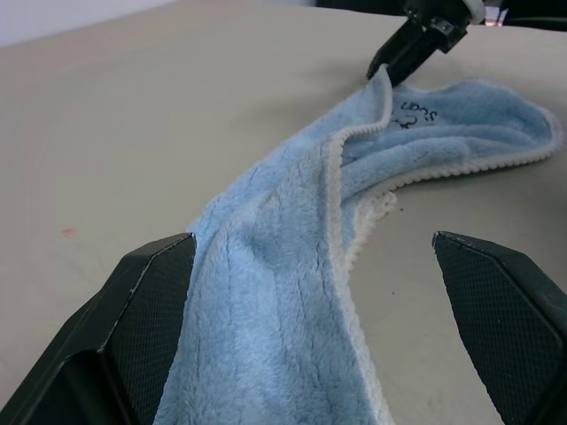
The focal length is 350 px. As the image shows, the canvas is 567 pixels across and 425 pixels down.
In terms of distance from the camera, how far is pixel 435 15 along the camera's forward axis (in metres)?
0.277

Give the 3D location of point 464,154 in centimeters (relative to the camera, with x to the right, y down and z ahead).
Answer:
(11.9, -4.0, 23.0)

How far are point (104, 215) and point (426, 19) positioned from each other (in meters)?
0.285

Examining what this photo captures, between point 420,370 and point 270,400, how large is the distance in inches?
2.30

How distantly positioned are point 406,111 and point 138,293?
0.270 m

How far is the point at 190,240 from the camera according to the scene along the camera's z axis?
0.101 metres

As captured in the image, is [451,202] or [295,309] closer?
[295,309]

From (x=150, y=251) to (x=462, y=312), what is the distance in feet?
0.254

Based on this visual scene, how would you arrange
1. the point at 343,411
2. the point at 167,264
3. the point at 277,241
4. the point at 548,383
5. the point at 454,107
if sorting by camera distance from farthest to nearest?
the point at 454,107
the point at 277,241
the point at 343,411
the point at 167,264
the point at 548,383

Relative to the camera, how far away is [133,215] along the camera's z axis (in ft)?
0.684

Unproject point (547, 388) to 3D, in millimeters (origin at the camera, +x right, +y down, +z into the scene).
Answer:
(45, 30, 59)

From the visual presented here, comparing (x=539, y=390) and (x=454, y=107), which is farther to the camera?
(x=454, y=107)

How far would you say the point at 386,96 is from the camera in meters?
0.279

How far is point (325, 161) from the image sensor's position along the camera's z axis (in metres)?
0.178

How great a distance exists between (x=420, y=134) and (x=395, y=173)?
0.055m

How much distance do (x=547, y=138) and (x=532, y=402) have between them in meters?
0.261

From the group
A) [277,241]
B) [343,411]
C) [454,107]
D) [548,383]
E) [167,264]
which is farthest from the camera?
[454,107]

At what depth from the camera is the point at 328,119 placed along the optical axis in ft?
0.887

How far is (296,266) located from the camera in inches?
6.18

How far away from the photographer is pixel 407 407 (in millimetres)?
123

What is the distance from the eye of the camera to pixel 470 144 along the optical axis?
23.5 centimetres

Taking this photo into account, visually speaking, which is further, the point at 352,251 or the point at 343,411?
the point at 352,251

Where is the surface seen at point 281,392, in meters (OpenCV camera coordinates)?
(-0.001, 0.064, 0.124)
